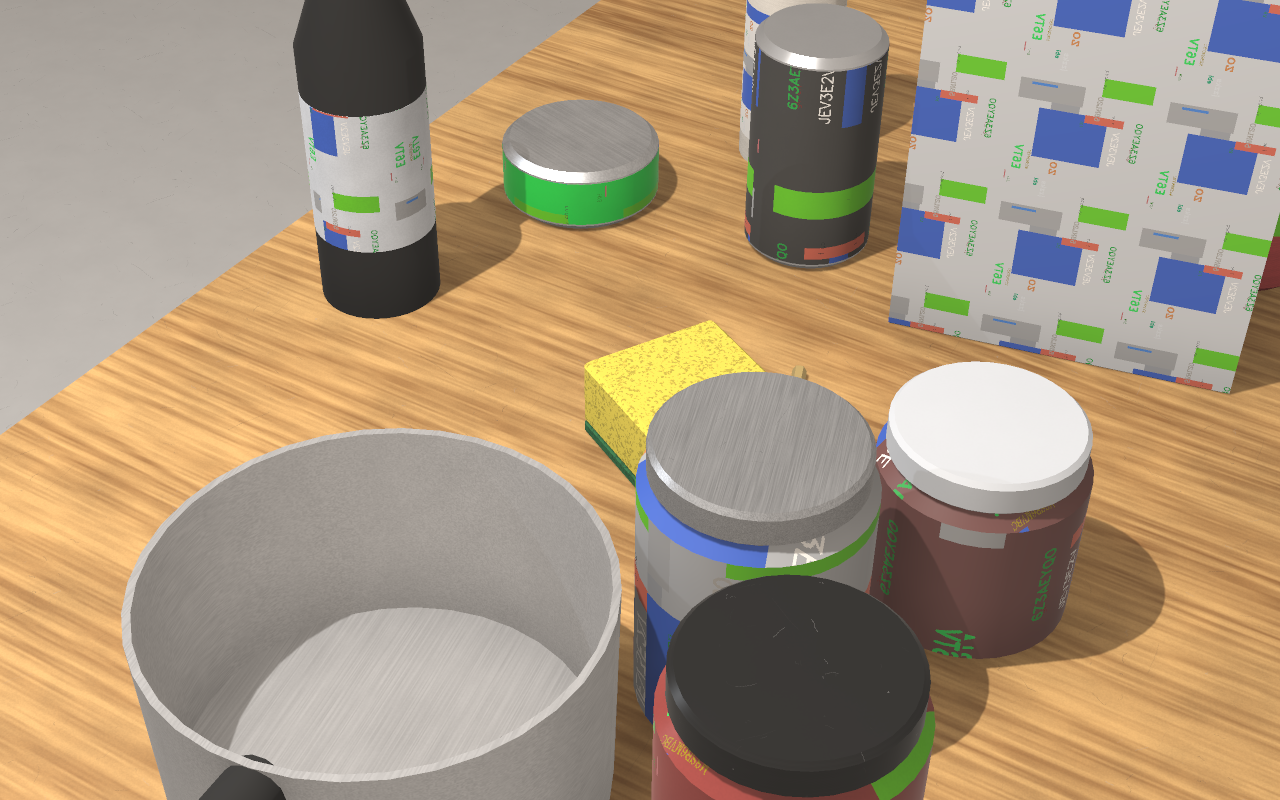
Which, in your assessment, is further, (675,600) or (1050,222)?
(1050,222)

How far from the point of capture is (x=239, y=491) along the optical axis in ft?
2.189

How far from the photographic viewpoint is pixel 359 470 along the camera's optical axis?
69.0cm

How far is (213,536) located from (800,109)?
369 millimetres

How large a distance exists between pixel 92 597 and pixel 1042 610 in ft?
1.271

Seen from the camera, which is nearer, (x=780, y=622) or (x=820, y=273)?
(x=780, y=622)

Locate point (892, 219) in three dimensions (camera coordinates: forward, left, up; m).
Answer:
(0.974, -0.137, 0.098)

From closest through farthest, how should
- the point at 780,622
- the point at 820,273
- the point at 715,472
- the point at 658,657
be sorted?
the point at 780,622 < the point at 715,472 < the point at 658,657 < the point at 820,273

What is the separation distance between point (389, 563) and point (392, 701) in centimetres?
5.7

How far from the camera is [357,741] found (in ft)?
2.233

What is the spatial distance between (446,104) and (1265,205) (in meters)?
1.802

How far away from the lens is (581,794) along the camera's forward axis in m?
0.621

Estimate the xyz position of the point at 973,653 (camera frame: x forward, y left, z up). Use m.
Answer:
(0.713, -0.132, -0.101)

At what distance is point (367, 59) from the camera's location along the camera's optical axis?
0.810 metres

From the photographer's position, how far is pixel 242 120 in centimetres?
244.1

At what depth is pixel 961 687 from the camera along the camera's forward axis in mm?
711

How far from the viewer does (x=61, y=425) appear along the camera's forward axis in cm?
83.0
